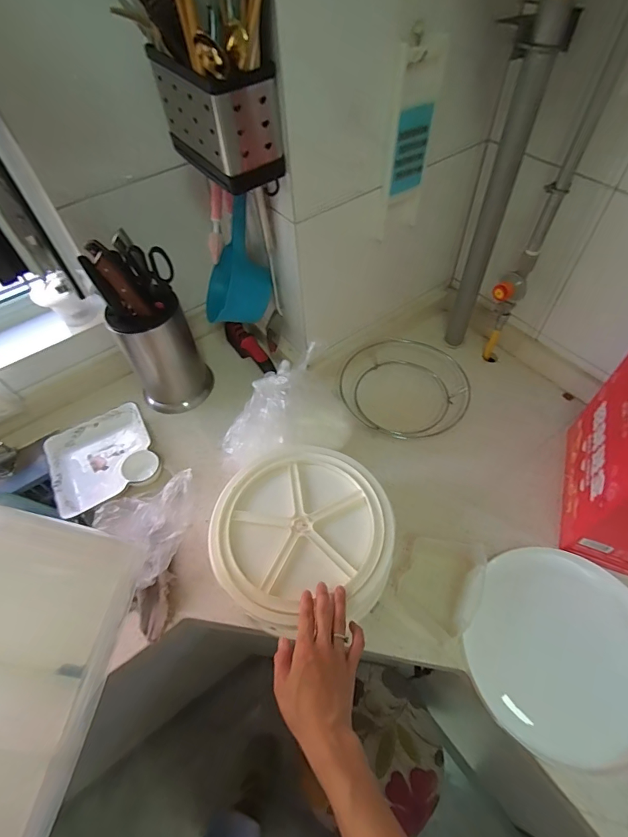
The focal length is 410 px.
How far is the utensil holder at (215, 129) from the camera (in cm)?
55.4
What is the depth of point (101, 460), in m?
0.801
